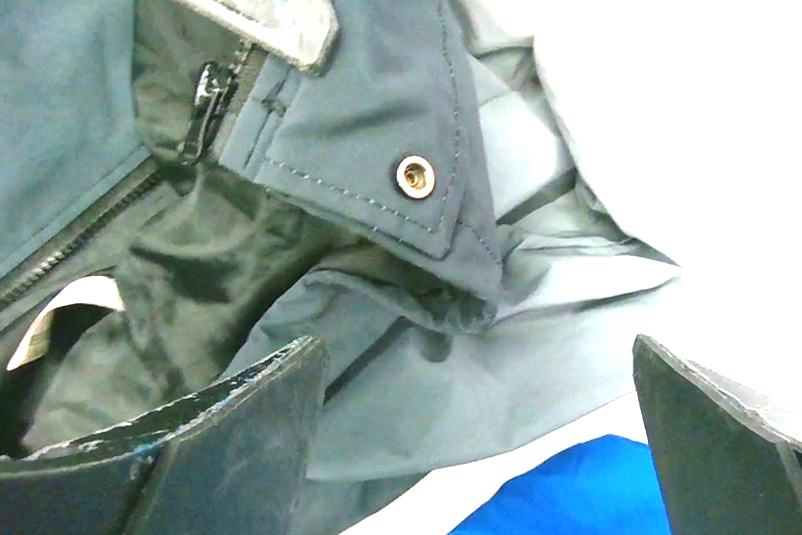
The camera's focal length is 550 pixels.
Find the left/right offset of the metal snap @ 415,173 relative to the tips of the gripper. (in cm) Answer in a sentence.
With respect to the gripper tips, the lateral displacement of the metal snap @ 415,173 is 1.6 centimeters left.
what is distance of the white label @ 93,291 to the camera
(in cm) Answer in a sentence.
The camera depth at the white label @ 93,291 is 20.1 centimeters.
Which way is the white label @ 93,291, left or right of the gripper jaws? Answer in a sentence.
In the photo, the white label @ 93,291 is found to the left of the gripper.
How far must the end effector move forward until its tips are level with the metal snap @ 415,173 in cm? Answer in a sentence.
Measured along the approach axis, the fingertips are short of the metal snap @ 415,173 by 3.2 centimeters.
